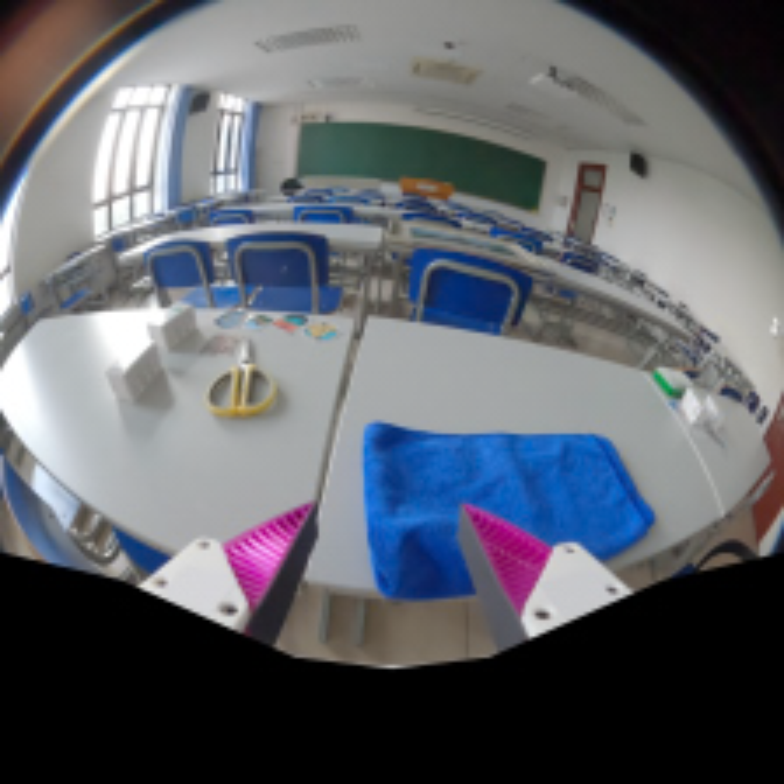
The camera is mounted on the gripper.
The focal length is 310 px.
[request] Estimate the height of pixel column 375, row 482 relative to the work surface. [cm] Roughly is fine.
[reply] ~3 cm.
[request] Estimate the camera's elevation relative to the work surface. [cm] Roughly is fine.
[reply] ~22 cm.
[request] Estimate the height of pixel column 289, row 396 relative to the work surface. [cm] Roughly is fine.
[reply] ~0 cm.
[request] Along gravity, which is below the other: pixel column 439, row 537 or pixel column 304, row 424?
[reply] Pixel column 304, row 424.
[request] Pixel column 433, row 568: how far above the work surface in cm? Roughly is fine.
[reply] ~2 cm.
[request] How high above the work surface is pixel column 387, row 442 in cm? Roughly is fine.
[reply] ~2 cm.
